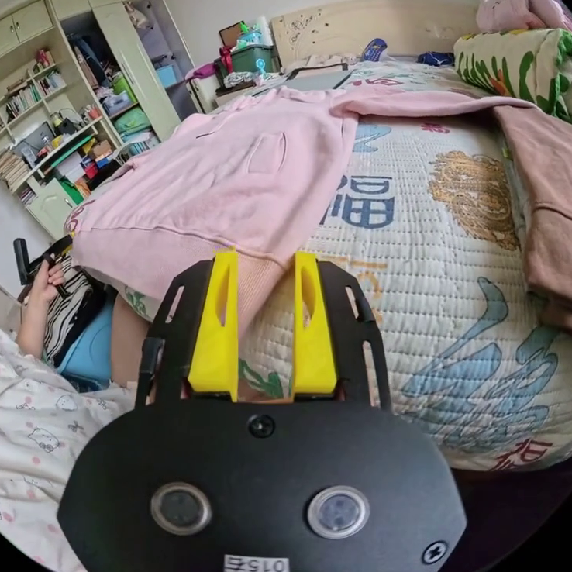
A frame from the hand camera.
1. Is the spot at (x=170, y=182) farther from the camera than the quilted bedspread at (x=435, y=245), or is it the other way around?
spot at (x=170, y=182)
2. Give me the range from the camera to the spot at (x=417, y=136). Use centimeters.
28.8
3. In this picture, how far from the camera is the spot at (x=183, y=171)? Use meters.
0.379
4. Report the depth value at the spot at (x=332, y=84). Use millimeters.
676
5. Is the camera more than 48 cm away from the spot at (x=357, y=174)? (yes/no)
No.
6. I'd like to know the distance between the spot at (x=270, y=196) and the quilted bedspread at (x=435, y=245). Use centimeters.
18.9
